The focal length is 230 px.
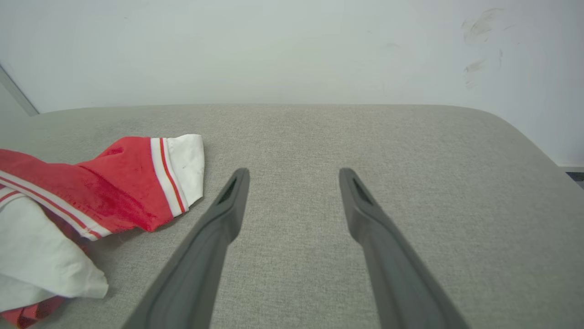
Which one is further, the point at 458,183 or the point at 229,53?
the point at 229,53

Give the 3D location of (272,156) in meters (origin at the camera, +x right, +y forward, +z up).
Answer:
(-0.024, 0.303, 0.008)

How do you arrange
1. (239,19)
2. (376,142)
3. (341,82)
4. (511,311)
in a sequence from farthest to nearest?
(341,82), (239,19), (376,142), (511,311)

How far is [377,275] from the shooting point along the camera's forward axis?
6.7 centimetres

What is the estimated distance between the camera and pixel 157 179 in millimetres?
243

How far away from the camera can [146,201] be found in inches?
8.88

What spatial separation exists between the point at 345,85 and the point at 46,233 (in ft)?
1.934

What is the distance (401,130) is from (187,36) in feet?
1.776

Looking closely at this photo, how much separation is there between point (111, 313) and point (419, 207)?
11.87 inches

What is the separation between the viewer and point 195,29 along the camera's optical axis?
535mm

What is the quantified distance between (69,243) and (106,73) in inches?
26.53

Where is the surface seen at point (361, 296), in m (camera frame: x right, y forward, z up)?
(0.057, 0.175, -0.108)

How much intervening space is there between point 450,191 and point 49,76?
1.074m

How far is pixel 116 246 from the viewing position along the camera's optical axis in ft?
0.706

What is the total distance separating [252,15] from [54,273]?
21.71 inches

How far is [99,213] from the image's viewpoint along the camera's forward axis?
21.1cm

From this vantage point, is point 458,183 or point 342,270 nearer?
point 342,270

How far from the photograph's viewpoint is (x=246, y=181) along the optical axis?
100 millimetres

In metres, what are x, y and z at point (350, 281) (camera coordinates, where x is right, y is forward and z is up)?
(0.050, 0.183, -0.099)

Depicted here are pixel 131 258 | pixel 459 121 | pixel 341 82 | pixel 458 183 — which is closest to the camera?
pixel 131 258

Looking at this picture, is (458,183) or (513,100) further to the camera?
(513,100)

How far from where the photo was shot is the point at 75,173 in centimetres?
22.4

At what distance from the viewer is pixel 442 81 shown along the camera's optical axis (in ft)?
1.775
